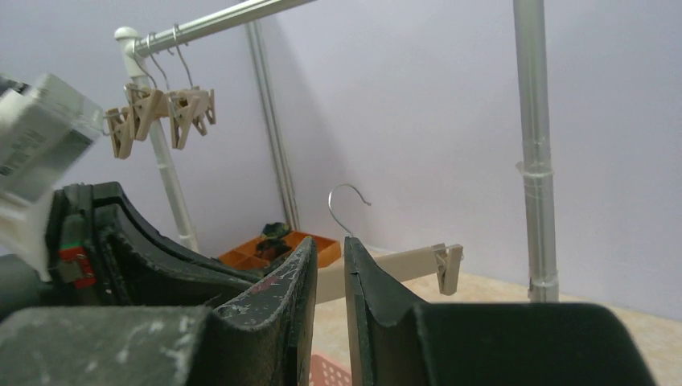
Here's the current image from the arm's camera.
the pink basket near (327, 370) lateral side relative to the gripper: Left
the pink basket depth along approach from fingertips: 0.05 m
